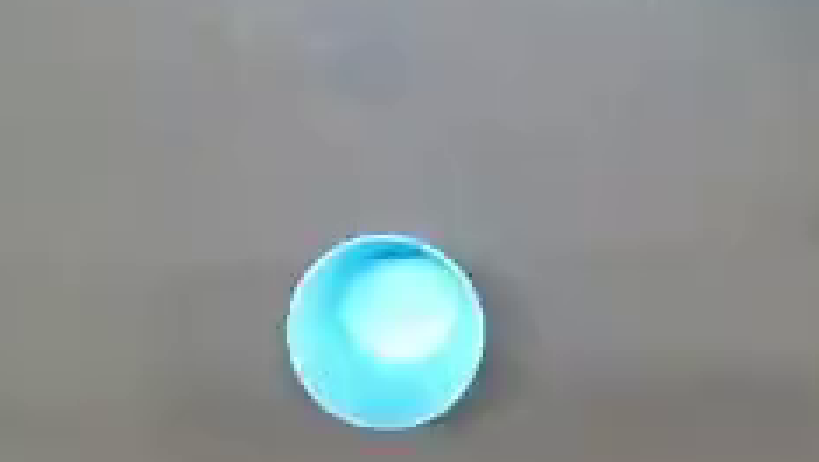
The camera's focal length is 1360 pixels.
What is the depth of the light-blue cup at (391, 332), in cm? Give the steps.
Physical span ~ 8.0 cm
Edges: (288, 332), (484, 332)
Apparent span = 484 - 288 = 196 px
Depth = focal length * physical span / apparent span = 1360 * 8.0 / 196 = 55.5 cm
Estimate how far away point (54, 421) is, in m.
0.624
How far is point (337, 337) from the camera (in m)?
0.587
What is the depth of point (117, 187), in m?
0.608
